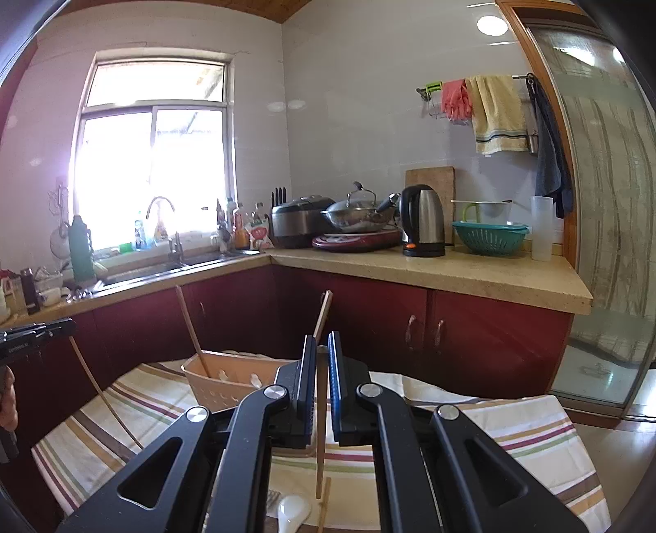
What's farther from the viewpoint: point x=310, y=231 or point x=439, y=244?
I'd go with point x=310, y=231.
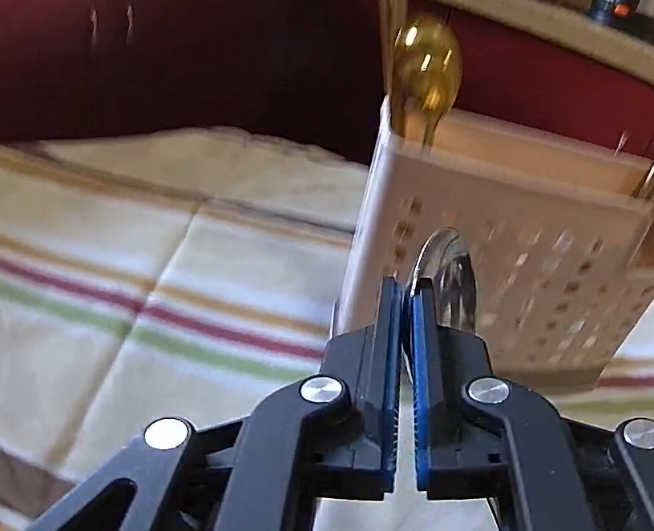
What's farther from the viewpoint: point x=63, y=172 or point x=529, y=254?
I'd go with point x=63, y=172.
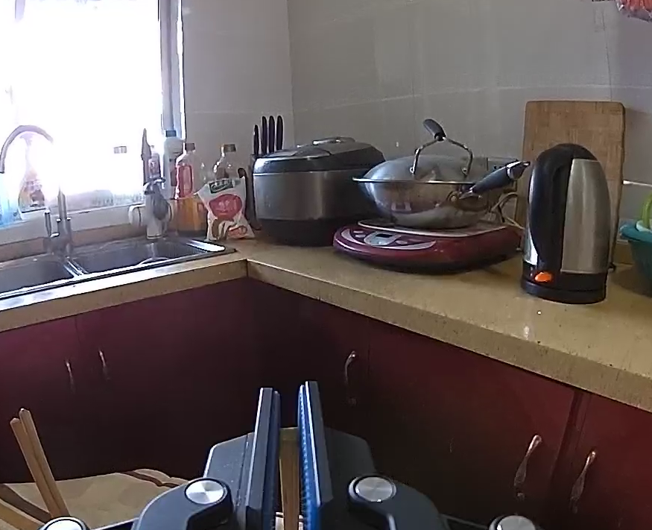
What's farther from the viewpoint: point x=92, y=380 or point x=299, y=239?
I'd go with point x=299, y=239.
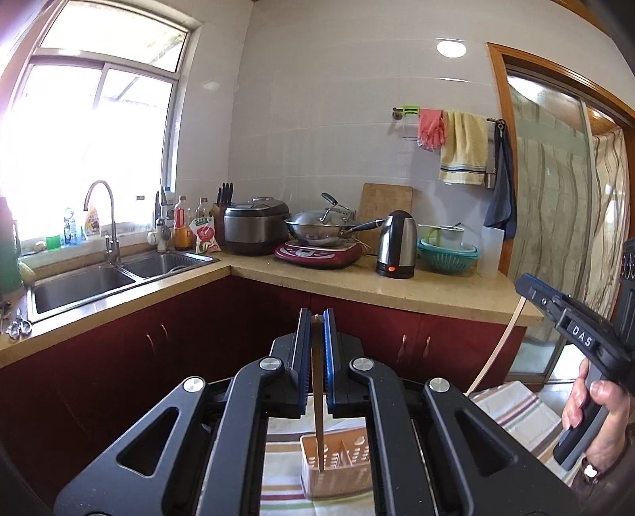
What's farther from the viewpoint: point x=400, y=355 or point x=254, y=325?
I'd go with point x=254, y=325.
